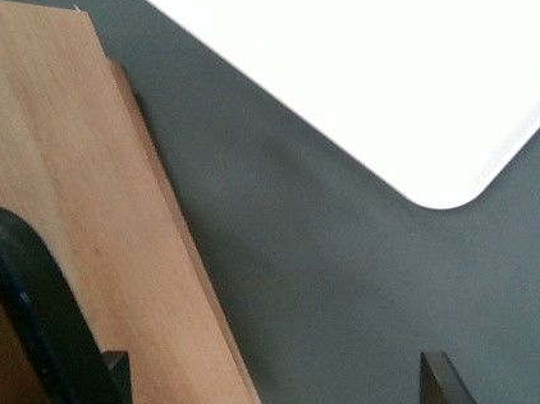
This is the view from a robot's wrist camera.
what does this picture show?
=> a wooden object on the left and a flat white item with a rounded corner at the upper right, on a dark grey surface, with black parts poking in at the bottom.
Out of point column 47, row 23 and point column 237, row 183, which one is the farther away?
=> Point column 237, row 183
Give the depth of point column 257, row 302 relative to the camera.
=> ~41cm
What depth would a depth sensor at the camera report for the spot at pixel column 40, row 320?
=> ~11cm
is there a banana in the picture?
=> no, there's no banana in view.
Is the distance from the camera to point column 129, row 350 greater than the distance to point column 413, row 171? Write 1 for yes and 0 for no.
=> 0
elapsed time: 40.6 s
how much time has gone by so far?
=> 40.6 seconds
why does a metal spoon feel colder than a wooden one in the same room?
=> metal conducts heat away from your hand faster than wood does.
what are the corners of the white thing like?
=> smoothly rounded
